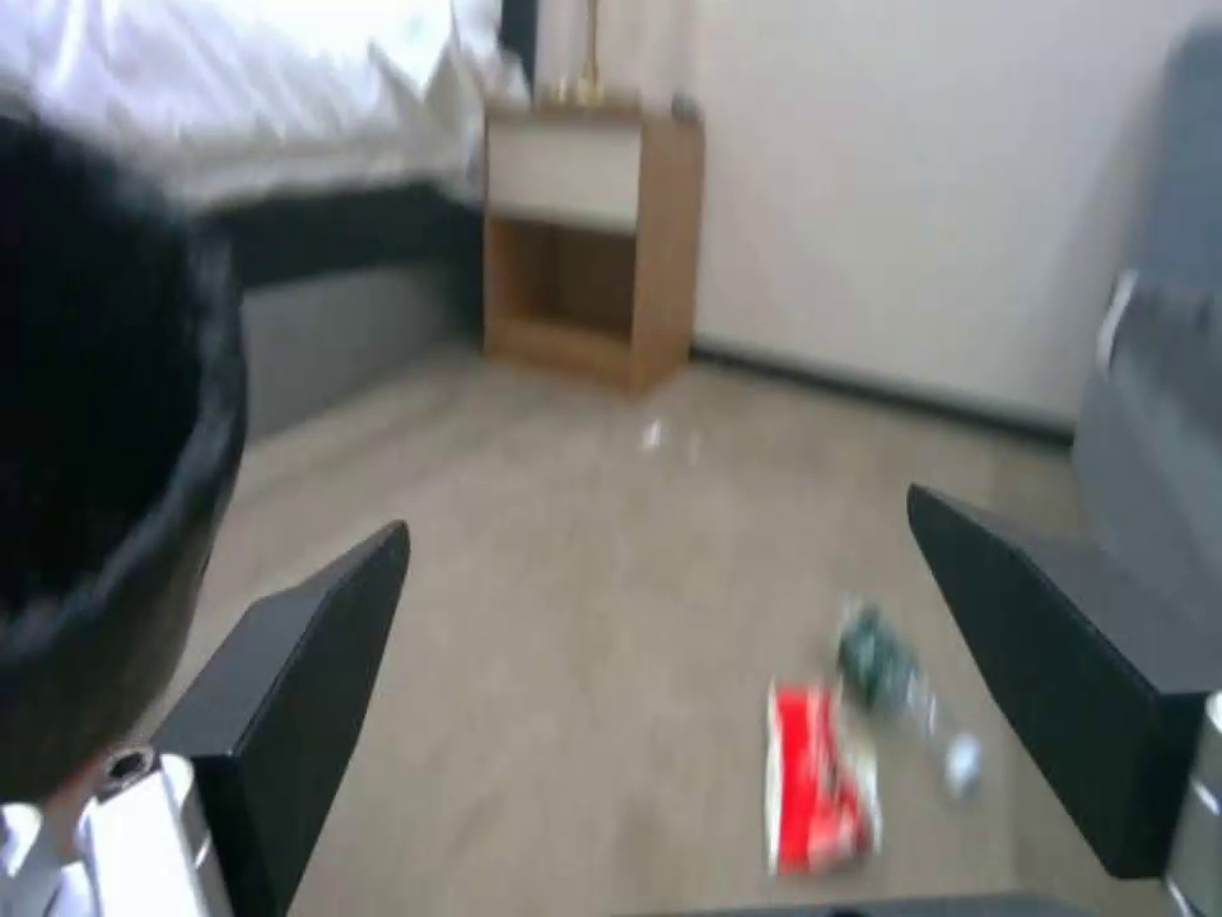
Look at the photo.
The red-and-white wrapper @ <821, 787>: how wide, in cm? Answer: 10.0 cm.
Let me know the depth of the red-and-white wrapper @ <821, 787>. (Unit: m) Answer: 0.531 m.
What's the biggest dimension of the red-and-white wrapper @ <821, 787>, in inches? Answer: 6.1 in.
